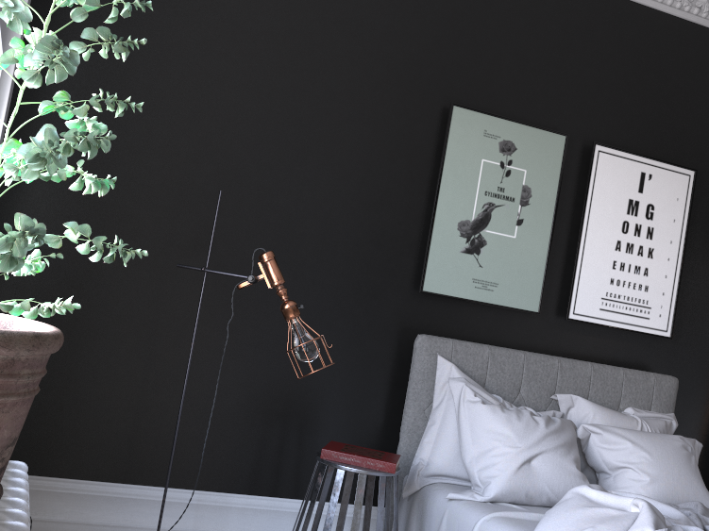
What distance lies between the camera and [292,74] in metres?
4.38

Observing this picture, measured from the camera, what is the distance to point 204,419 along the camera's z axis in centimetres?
424

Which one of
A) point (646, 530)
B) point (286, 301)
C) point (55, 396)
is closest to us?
point (646, 530)

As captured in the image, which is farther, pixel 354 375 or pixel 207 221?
pixel 354 375

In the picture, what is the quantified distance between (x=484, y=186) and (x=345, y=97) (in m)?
0.95

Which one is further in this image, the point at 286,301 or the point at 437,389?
the point at 437,389

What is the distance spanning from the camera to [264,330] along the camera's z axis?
171 inches

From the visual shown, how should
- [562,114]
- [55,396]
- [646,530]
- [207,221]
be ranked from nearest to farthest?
1. [646,530]
2. [55,396]
3. [207,221]
4. [562,114]

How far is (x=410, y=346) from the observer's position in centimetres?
466

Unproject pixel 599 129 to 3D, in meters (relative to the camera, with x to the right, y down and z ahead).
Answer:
(1.48, -0.82, 5.11)

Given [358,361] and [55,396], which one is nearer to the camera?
[55,396]

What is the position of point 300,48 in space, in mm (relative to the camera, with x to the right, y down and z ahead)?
(-285, -1148, 4395)

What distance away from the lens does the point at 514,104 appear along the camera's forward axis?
489 centimetres

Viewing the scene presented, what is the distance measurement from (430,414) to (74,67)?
357 centimetres

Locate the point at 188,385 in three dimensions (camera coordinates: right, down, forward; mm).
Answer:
(-839, 605, 4207)

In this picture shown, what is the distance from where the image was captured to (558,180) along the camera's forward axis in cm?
495

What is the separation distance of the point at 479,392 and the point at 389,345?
0.56 m

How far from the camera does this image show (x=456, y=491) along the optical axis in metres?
4.10

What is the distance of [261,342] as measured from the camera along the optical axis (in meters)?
4.35

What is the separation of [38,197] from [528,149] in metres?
2.70

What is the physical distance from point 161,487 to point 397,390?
4.45 feet

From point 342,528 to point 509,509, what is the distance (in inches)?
33.1

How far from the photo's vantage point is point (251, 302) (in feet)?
14.2
